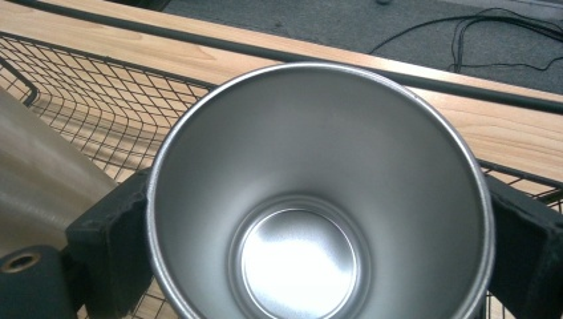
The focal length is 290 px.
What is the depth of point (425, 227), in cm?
8.3
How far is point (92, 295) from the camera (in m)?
0.06
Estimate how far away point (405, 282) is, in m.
0.08
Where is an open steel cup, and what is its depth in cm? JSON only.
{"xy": [319, 200], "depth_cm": 11.4}
